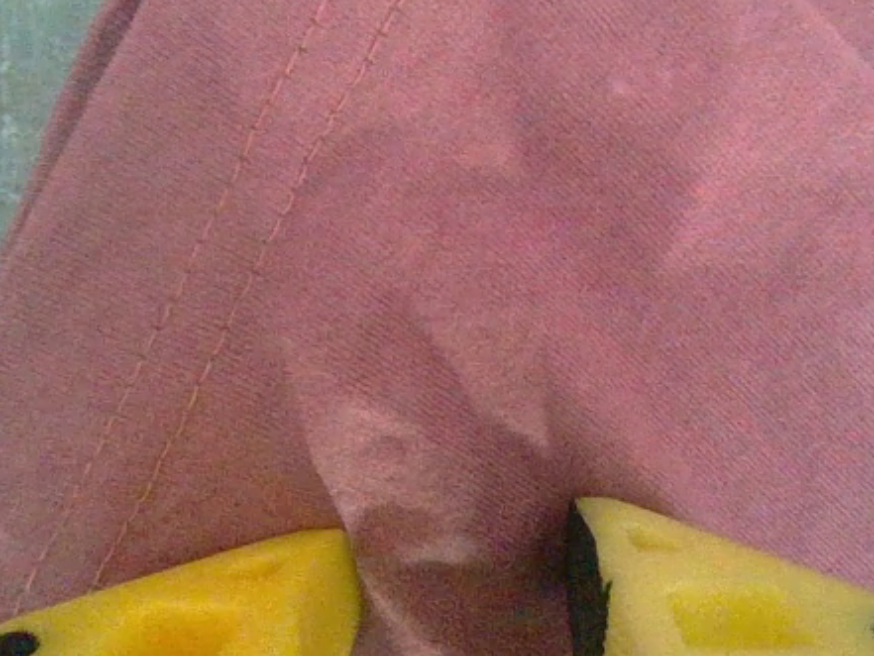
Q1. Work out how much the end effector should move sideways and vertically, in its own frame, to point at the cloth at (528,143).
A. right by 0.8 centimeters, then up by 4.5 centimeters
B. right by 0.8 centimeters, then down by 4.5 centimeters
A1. A.

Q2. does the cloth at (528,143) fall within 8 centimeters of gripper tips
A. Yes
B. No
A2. A.

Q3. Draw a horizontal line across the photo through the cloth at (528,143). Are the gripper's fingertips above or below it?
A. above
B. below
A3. B.

